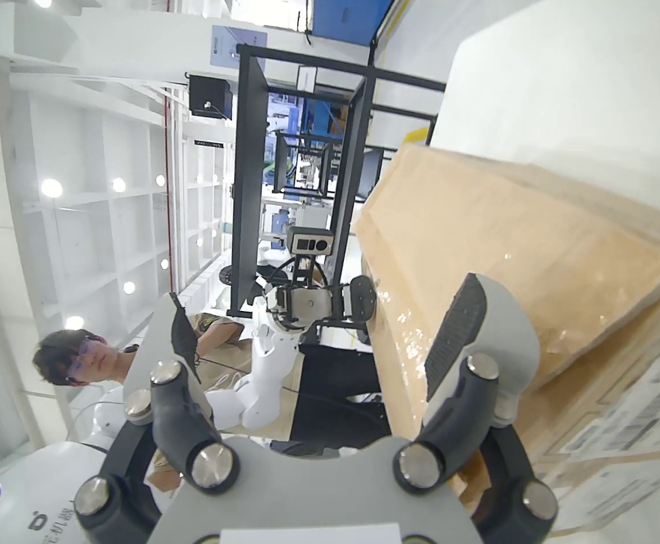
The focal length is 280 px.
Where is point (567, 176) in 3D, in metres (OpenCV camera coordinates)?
(0.253, -0.100, 0.283)

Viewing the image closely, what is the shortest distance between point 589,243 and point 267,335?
0.463m

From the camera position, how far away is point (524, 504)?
6.4 cm

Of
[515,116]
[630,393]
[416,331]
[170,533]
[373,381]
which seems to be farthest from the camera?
[373,381]

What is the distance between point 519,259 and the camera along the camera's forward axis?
0.139 meters

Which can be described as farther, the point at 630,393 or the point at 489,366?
the point at 630,393

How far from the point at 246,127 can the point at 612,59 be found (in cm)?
78.3

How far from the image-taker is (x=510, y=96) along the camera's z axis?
37.9cm

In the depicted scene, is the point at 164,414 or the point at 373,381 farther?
the point at 373,381

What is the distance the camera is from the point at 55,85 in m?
3.101

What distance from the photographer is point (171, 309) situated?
99 millimetres

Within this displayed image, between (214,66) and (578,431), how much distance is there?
4.273m

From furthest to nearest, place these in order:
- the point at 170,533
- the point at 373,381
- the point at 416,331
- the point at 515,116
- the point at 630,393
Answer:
the point at 373,381
the point at 515,116
the point at 416,331
the point at 630,393
the point at 170,533

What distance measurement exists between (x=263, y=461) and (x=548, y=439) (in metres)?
0.123

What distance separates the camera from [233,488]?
0.199 feet

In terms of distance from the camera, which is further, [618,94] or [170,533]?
[618,94]

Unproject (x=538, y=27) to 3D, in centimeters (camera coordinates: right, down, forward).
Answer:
(26.9, -31.5, 32.3)

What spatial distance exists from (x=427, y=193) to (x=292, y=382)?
2.574 feet

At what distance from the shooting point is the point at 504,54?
15.42 inches

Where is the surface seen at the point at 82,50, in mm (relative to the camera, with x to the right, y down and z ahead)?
(-3034, -2702, 3060)

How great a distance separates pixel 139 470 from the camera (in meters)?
0.070

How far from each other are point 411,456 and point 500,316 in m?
0.044

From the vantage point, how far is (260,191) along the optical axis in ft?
3.509
